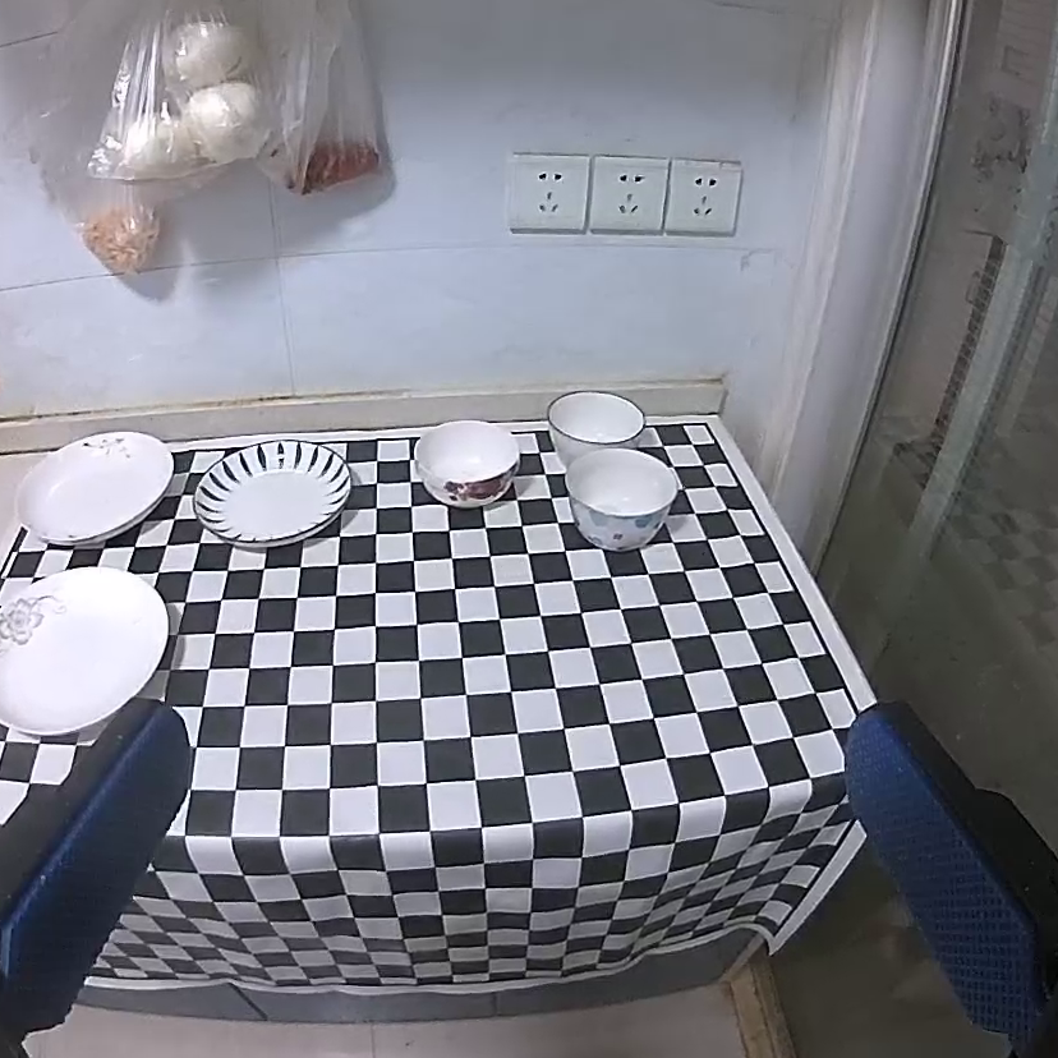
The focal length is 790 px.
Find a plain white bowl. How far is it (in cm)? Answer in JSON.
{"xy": [589, 422], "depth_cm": 92.7}
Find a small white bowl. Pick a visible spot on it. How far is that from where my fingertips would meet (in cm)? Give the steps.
Where the fingertips would meet: at (518, 689), depth: about 12.9 cm
Small white bowl: at (469, 456), depth: about 89.5 cm
Forward = object depth - fingertip depth = 89.5 - 12.9 = 76.6 cm
Right of the fingertips: about -5.0 cm
Down from the fingertips: about -5.3 cm
Total distance = sqrt(forward^2 + right^2 + down^2) = sqrt(76.6^2 + (-5.0)^2 + (-5.3)^2) = 76.9 cm
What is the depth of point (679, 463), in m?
0.959
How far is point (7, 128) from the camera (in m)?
0.708
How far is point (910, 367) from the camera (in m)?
0.764
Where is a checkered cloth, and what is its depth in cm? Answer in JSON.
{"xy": [483, 744], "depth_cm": 63.4}
